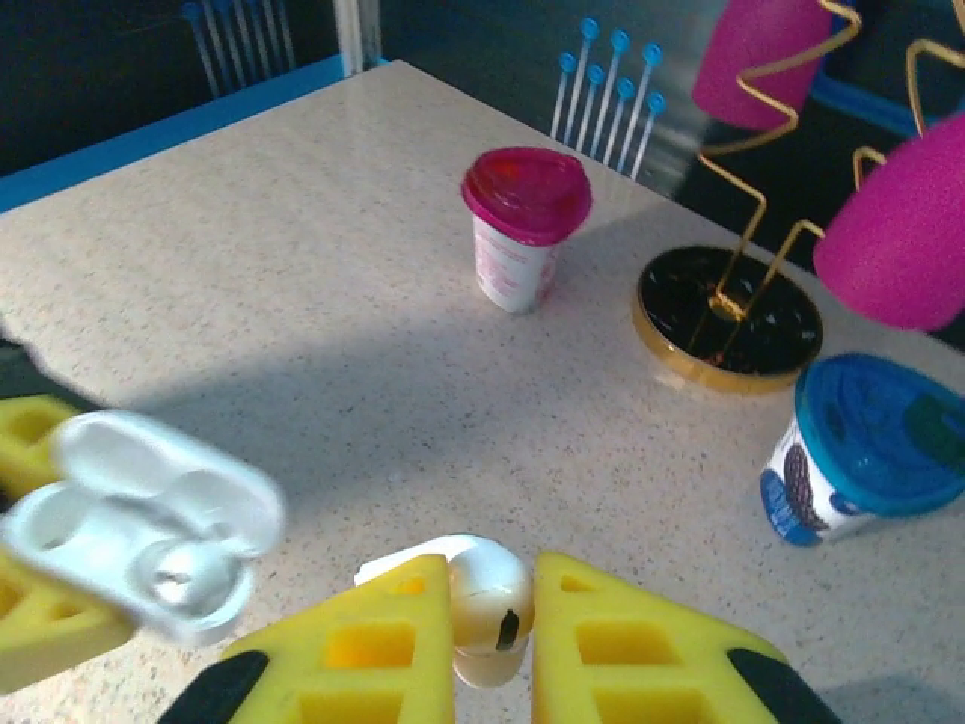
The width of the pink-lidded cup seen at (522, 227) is 8.9 cm.
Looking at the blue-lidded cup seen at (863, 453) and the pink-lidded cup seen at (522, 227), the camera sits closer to the blue-lidded cup.
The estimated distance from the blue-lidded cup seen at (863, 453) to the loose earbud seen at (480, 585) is 30.2 cm.
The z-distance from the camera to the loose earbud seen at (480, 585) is 8.6 cm.
